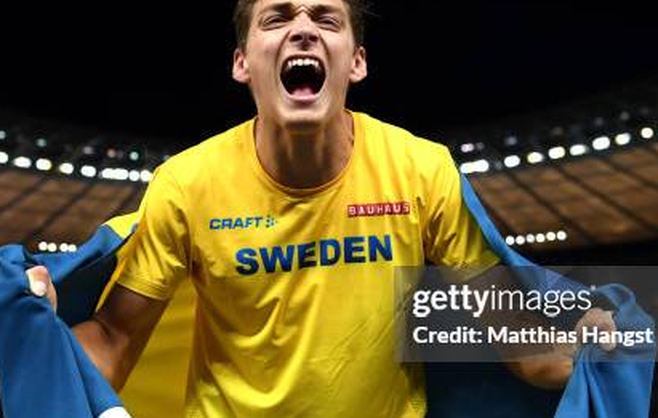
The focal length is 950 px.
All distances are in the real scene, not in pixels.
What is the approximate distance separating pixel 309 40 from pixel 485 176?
23817mm

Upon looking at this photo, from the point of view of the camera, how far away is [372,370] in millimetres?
2829

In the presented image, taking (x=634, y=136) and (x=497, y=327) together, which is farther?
(x=634, y=136)

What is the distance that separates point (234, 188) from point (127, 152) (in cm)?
2420

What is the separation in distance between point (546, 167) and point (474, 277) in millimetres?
22977

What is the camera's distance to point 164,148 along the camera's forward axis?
2679 centimetres

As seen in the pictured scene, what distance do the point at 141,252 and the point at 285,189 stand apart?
0.48 meters

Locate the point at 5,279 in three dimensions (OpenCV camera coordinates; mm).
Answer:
(-843, 184, 2462)

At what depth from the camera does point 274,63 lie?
296 centimetres

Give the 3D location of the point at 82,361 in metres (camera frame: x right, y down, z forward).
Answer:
(-0.66, 0.41, 2.53)

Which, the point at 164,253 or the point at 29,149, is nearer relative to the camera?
the point at 164,253

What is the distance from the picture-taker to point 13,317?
2.45 m

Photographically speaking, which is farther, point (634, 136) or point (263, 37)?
point (634, 136)

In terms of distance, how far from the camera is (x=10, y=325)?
2449mm

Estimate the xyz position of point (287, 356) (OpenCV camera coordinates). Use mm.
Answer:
(-124, 437, 2819)

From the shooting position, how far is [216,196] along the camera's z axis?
293 centimetres

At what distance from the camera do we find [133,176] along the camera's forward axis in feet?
87.5

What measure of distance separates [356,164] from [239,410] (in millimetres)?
841

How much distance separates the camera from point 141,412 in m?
3.19

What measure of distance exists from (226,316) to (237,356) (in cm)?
13

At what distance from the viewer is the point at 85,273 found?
2.78 metres
